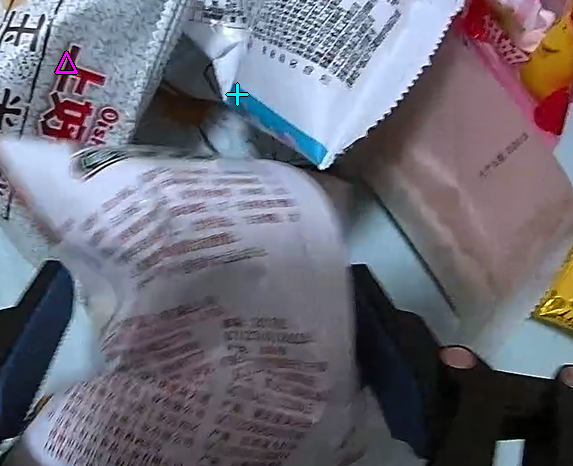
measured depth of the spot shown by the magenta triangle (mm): 100
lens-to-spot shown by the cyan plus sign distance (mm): 112
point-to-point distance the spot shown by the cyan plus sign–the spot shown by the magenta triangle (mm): 48
